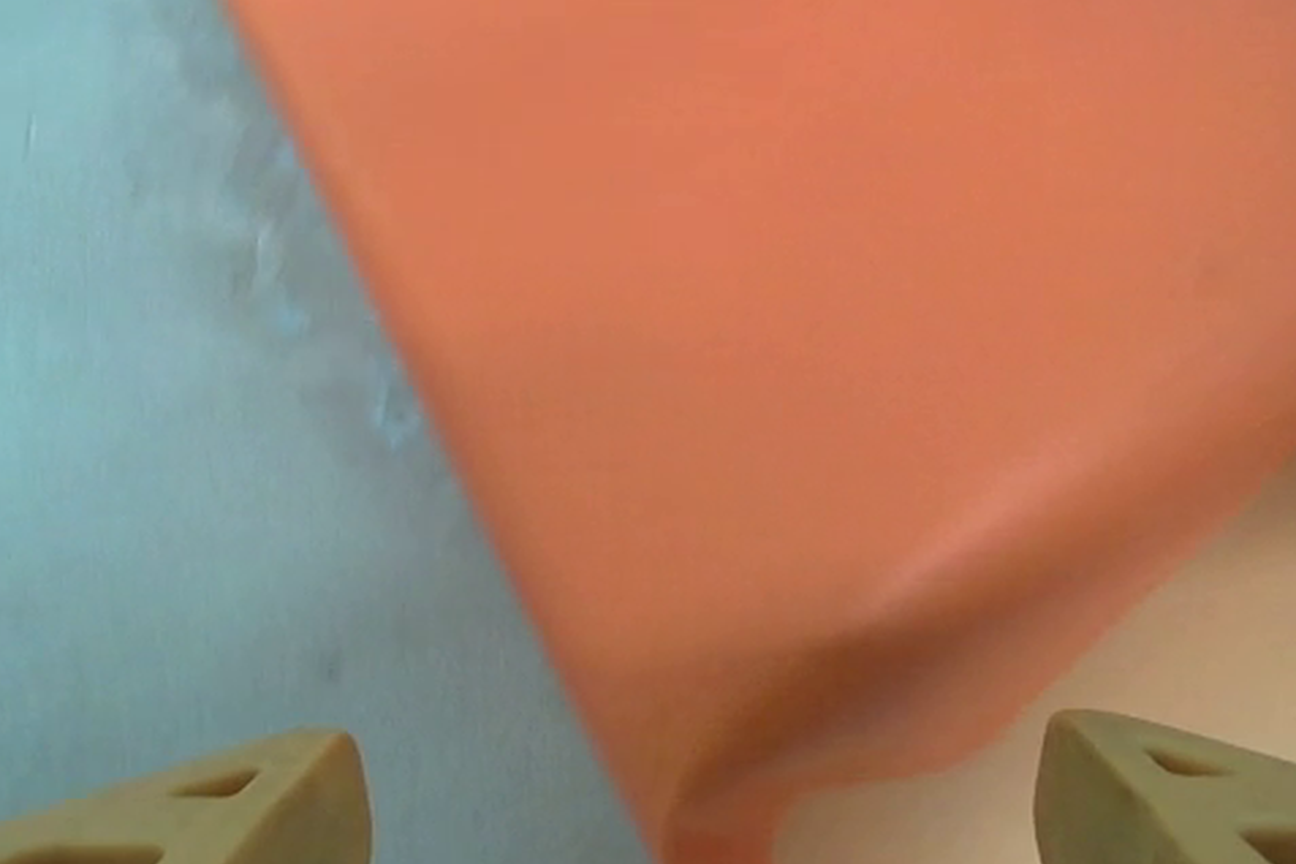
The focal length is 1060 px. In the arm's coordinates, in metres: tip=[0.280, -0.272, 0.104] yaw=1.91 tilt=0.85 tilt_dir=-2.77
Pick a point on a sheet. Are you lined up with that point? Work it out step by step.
Sheet: pixel (914, 224)
Where the gripper would land if lowered straight down: (700, 774)
Error right in the picture ≈ 0.026 m
Error up in the picture ≈ 0.062 m
Picture right, in the arm's axes = (cos(yaw), sin(yaw)) = (cos(1.91), sin(1.91)) = (-0.333, 0.943)
Picture up, in the arm's axes = (-sin(yaw), cos(yaw)) = (-0.943, -0.333)
Move = error right · picture right + error up · picture up = 0.026 · (-0.333, 0.943) + 0.062 · (-0.943, -0.333) = (-0.067, 0.004) m
Target = tip + move = (0.280, -0.272) + (-0.067, 0.004) = (0.213, -0.268) m
Distance to move = √((-0.067)² + 0.004²) = 0.067 m
Lined up (within 0.02 m)? 0.067 ≥ 0.02, so no
